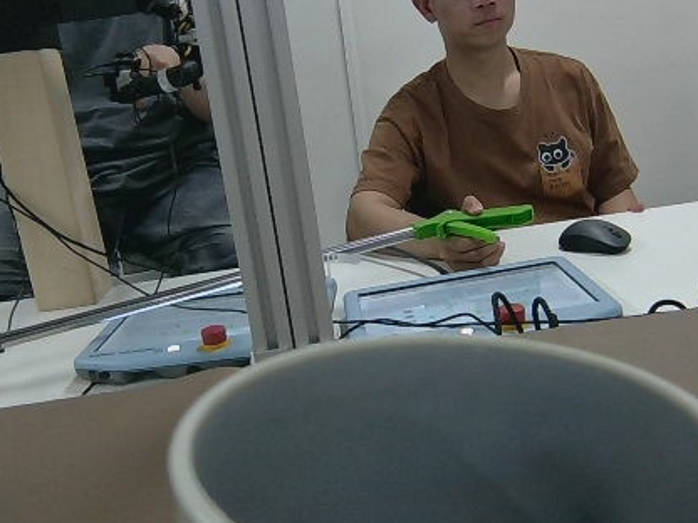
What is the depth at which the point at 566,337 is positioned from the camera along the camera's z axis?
60.8 cm

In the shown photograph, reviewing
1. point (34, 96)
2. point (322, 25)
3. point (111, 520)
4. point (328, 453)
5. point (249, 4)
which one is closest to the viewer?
point (328, 453)

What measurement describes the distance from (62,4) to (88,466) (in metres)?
0.811

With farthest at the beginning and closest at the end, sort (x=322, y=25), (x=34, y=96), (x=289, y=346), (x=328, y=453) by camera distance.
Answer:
(x=322, y=25) → (x=34, y=96) → (x=289, y=346) → (x=328, y=453)

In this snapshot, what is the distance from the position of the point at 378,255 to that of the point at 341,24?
1.341 m

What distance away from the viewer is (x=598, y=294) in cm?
87.6

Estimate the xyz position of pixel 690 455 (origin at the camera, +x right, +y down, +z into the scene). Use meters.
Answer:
(0.055, 0.031, 0.124)

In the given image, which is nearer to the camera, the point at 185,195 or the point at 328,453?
the point at 328,453

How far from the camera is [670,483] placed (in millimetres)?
128

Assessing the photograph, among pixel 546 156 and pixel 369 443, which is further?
pixel 546 156

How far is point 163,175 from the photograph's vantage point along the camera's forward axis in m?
1.573

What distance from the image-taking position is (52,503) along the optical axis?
0.484m

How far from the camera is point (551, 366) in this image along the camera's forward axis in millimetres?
147

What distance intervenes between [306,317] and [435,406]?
1.440 feet

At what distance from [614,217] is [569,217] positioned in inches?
7.22

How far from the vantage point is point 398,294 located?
3.248 ft

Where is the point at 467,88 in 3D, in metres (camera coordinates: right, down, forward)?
(0.224, -0.329, 1.454)

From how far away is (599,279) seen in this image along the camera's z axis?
1.017m

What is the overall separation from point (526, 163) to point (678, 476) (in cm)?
137.9

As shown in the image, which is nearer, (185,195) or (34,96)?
(34,96)

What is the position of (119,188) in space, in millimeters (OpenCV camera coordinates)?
(-453, -145, 1548)

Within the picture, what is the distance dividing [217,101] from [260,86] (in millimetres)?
32

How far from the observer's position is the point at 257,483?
0.138 metres
